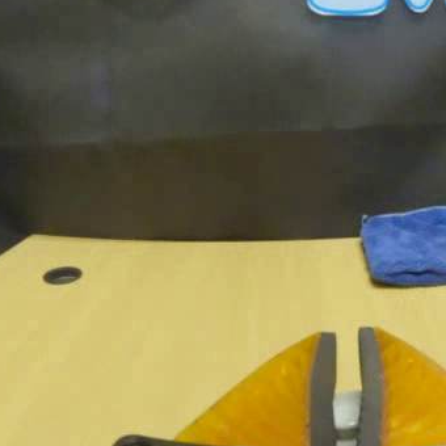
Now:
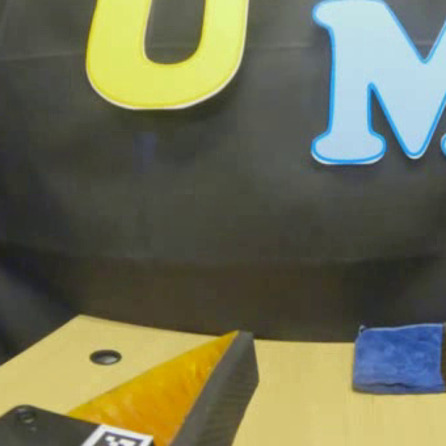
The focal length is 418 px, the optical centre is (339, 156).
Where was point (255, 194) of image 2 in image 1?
[242, 54]
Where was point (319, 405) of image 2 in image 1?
[338, 306]
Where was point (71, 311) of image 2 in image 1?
[23, 232]
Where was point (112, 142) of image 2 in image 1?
[76, 6]
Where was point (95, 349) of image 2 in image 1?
[49, 268]
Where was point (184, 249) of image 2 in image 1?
[156, 126]
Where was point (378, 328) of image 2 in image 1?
[385, 215]
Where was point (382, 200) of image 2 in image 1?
[385, 55]
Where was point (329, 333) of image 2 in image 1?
[327, 228]
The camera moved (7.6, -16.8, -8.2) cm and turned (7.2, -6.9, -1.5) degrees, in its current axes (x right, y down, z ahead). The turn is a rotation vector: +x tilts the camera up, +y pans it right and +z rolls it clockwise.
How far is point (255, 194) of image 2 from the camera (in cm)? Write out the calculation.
In image 1: (242, 54)
Lens distortion: too large to triangulate
Depth ~ 68.8 cm
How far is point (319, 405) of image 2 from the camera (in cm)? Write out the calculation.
In image 1: (338, 306)
Lens distortion: too large to triangulate
Depth ~ 50.9 cm
